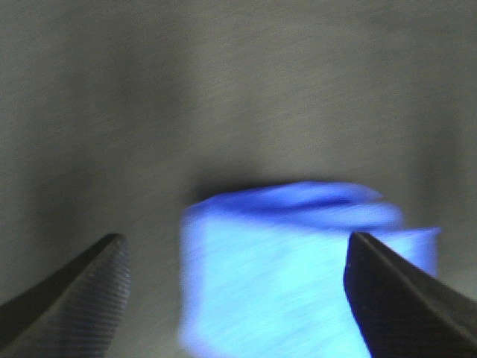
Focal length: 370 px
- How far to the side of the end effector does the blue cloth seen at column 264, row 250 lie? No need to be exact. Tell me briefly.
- 22 millimeters right, roughly.
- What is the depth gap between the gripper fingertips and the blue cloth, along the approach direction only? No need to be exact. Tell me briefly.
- Looks like 127 millimeters.
